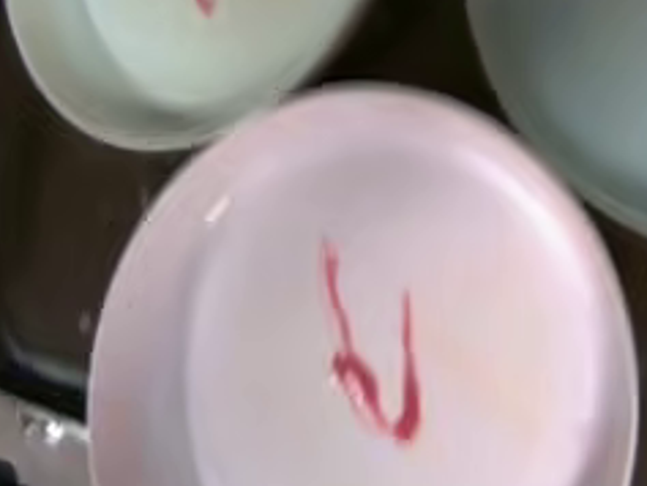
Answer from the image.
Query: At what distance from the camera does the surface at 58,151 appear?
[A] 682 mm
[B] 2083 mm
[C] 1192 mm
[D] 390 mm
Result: D
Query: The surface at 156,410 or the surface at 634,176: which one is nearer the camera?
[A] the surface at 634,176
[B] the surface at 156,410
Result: A
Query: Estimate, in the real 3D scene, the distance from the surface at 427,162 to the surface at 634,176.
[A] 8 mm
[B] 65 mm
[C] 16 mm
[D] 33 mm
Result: B
